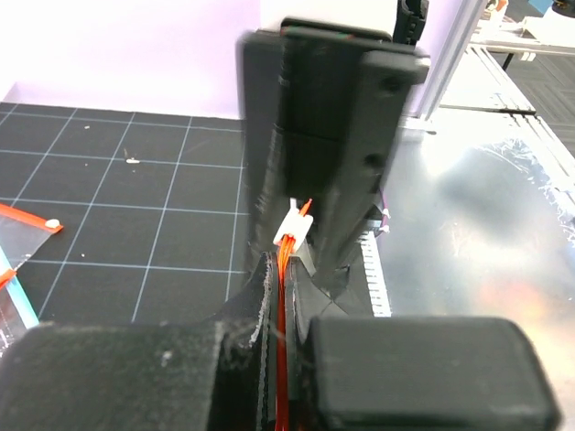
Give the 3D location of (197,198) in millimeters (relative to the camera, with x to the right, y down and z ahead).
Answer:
(-141, -27, 565)

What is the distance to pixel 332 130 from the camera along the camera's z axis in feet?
0.540

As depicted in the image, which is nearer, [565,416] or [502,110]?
[565,416]

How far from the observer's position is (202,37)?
0.653 m

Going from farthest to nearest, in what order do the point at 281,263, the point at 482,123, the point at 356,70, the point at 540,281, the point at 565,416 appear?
the point at 482,123
the point at 540,281
the point at 565,416
the point at 356,70
the point at 281,263

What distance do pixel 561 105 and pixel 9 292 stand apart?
3.189 meters

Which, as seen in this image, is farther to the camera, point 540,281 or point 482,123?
point 482,123

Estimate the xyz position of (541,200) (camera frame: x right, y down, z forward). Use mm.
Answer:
(457, -26, 637)

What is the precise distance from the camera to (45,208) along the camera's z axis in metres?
0.523

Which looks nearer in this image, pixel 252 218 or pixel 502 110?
pixel 252 218

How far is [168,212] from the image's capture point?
0.540 metres

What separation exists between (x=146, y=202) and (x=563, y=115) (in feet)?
9.432

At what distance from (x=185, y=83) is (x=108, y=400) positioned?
0.767m

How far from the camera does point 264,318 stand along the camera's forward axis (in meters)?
0.081

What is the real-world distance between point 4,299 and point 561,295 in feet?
2.411

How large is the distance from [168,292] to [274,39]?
0.383 meters

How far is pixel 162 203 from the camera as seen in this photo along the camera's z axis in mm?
551

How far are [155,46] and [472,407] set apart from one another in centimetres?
75.9

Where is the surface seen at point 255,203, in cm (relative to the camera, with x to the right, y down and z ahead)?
(-1.4, -0.5, 16.6)

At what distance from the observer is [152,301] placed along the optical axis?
44.5 cm

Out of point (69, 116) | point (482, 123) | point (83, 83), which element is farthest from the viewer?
point (482, 123)

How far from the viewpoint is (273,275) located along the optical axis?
0.115 metres

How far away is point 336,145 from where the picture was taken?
0.167 meters
